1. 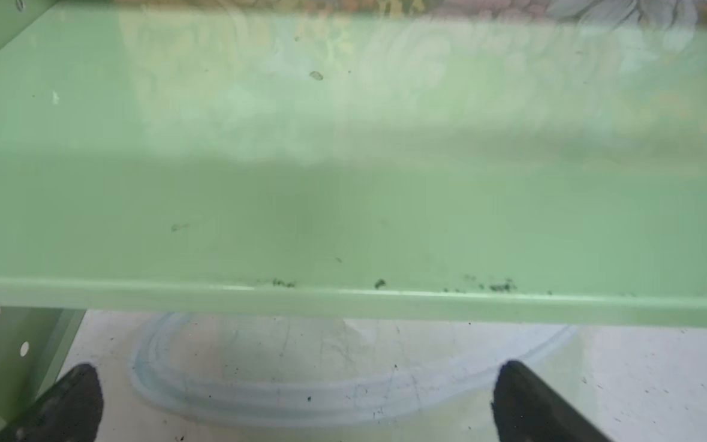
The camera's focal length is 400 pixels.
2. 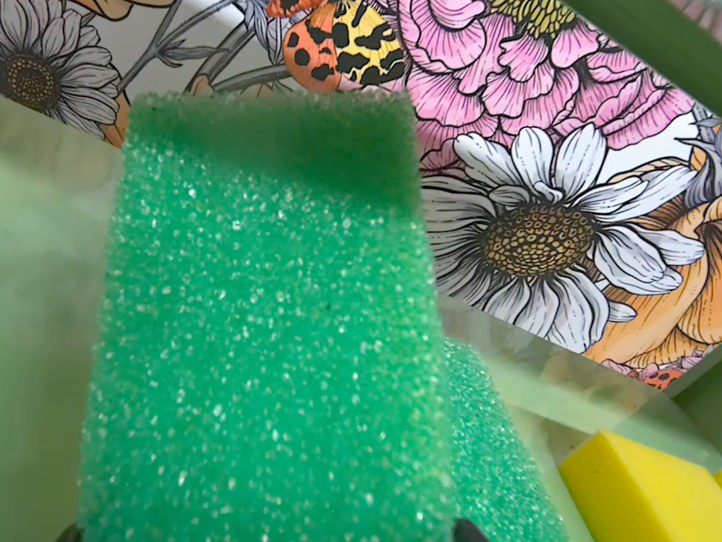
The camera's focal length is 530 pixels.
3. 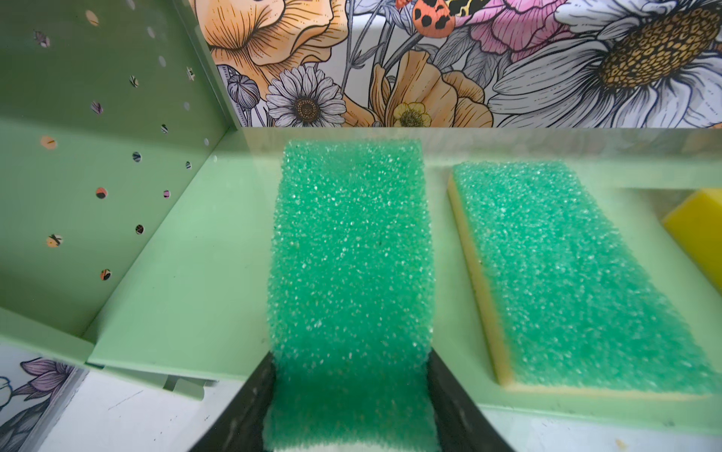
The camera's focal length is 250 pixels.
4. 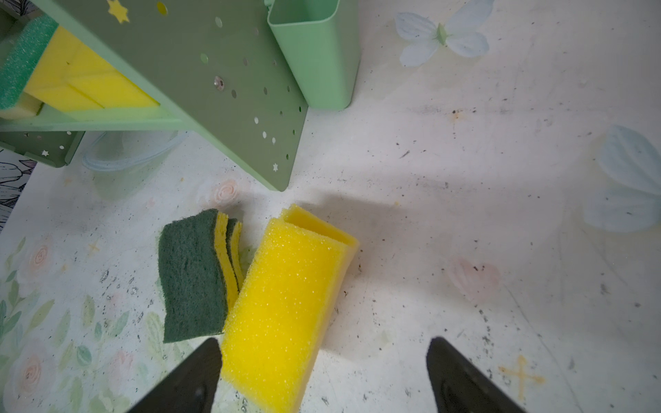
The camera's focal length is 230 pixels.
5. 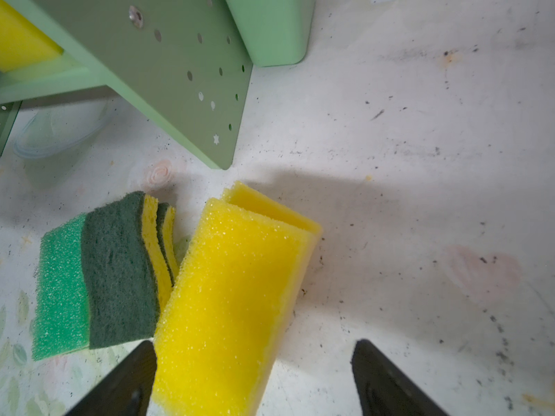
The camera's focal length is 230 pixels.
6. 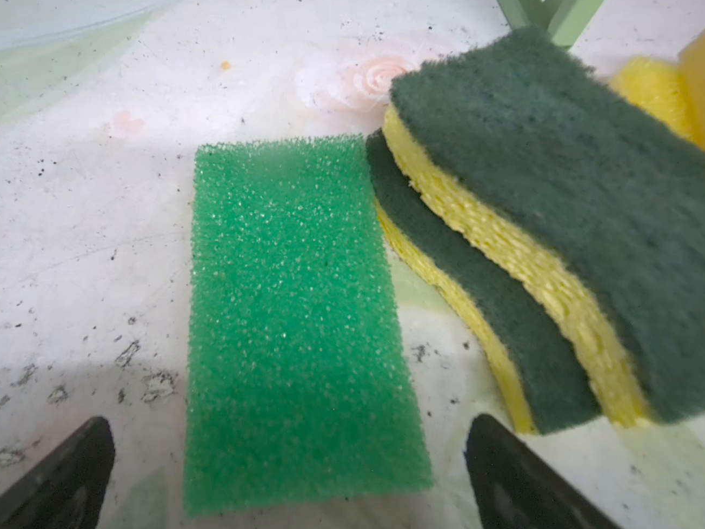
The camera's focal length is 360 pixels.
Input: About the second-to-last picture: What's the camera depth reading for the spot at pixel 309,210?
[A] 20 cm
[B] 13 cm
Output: [A] 20 cm
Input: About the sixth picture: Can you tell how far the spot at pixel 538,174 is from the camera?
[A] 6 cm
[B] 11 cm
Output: [B] 11 cm
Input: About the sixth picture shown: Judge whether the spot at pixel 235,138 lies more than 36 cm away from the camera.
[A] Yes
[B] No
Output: [B] No
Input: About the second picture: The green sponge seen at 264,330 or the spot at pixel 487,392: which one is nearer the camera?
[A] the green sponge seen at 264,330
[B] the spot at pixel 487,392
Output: [A] the green sponge seen at 264,330
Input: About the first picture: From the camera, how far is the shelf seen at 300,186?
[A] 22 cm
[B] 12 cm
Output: [B] 12 cm
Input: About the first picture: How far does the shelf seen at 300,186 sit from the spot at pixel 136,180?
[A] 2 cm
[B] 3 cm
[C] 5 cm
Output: [C] 5 cm
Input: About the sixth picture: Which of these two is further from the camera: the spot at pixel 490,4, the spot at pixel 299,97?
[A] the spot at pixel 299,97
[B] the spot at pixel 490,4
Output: [B] the spot at pixel 490,4
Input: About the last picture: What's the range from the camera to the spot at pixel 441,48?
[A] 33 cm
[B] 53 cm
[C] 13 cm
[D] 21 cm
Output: [D] 21 cm
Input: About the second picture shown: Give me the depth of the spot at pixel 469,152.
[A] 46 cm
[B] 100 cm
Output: [A] 46 cm
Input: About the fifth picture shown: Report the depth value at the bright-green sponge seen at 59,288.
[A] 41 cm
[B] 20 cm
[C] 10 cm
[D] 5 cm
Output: [B] 20 cm
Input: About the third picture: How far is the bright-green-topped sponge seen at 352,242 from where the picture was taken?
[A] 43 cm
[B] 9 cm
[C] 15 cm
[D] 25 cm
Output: [B] 9 cm
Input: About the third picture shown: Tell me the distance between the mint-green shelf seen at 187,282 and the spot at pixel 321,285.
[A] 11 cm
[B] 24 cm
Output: [A] 11 cm
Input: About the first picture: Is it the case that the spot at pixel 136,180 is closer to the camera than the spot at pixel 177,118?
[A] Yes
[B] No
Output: [A] Yes
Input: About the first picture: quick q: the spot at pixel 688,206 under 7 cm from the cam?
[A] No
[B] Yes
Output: [A] No
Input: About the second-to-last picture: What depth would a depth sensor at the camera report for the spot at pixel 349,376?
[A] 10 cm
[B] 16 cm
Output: [B] 16 cm
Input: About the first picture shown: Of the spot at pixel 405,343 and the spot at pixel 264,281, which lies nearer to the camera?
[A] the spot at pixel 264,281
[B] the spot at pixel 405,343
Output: [A] the spot at pixel 264,281
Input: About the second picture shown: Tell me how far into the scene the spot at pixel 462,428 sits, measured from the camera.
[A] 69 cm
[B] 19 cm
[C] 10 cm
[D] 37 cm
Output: [B] 19 cm
